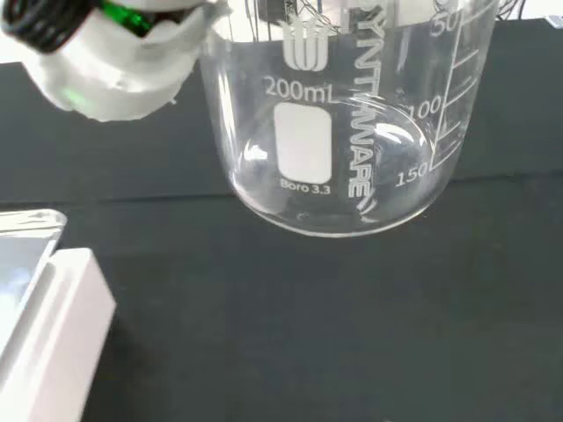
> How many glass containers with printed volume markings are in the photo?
There is one glass container with printed volume markings.
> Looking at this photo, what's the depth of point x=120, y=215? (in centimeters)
41.8
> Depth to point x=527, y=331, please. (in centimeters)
30.6
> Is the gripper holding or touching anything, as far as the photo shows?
A clear glass beaker is right beside the white part at the top left, but the photo doesn't plainly show whether it is being gripped.
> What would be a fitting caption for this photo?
A clear glass beaker with white printed markings above a dark surface.
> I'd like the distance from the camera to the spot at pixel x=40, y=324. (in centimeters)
26.8
